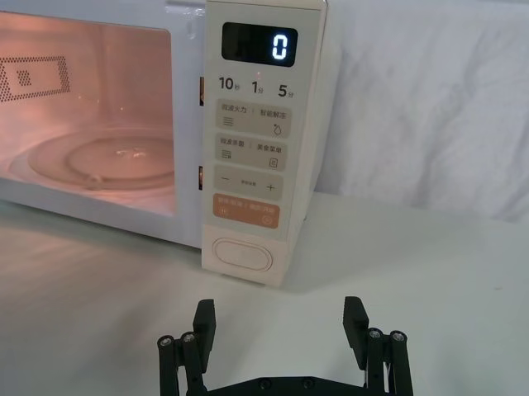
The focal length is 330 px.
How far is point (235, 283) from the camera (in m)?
0.32
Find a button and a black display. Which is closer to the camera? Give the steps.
Button: pixel (234, 252), depth ≈ 29.8 cm
Black display: pixel (246, 43), depth ≈ 22.1 cm
Comparison: 22.1 < 29.8
Answer: black display
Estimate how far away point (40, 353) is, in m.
0.24
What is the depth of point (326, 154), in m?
0.59
